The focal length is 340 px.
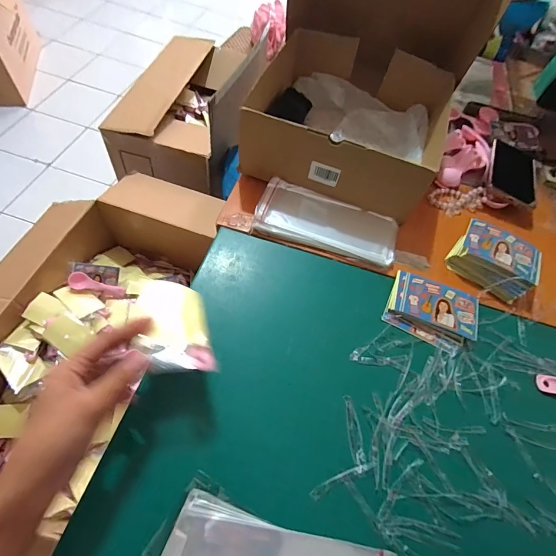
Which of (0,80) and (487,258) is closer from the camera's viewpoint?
(487,258)

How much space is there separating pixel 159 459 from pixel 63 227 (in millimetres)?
644

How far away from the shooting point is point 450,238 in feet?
1.597

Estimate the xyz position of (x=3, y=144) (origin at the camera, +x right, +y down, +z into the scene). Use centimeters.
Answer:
(-134.9, -65.5, 166.1)

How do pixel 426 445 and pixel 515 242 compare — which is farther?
pixel 515 242

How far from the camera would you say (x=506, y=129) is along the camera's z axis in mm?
620

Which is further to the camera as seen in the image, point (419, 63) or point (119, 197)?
point (119, 197)

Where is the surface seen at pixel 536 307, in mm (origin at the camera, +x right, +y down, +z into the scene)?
(334, 38, 437)

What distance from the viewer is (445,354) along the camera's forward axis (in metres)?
0.394

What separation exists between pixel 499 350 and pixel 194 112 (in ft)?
3.652

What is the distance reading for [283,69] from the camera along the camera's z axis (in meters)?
0.593

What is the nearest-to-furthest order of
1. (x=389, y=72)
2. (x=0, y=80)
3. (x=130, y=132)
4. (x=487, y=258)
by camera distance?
(x=487, y=258) < (x=389, y=72) < (x=130, y=132) < (x=0, y=80)

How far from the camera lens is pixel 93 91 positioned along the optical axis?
1782 millimetres

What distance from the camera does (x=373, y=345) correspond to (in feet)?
1.279

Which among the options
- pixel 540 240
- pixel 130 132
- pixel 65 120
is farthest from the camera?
pixel 65 120

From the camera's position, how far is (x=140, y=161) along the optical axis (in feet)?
3.244

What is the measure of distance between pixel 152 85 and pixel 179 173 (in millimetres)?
265

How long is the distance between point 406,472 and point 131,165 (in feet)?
3.329

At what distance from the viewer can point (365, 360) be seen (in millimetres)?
380

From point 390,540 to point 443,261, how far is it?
33.1 centimetres

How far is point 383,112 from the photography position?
590mm

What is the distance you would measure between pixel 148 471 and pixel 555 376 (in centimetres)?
45.3

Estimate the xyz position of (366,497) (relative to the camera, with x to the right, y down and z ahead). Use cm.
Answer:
(8.0, 20.0, 30.9)
